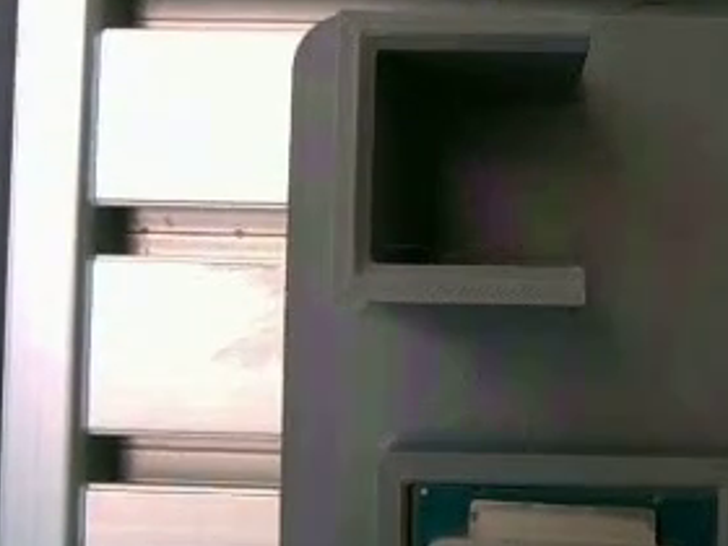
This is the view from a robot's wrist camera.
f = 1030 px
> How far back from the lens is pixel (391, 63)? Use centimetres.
14.2 centimetres
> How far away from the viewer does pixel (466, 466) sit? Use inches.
6.3 inches
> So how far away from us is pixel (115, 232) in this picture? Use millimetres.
190 millimetres
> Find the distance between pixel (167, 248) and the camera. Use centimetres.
18.9 centimetres
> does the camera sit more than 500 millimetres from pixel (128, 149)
no
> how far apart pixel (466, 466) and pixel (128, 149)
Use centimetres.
8.2 centimetres
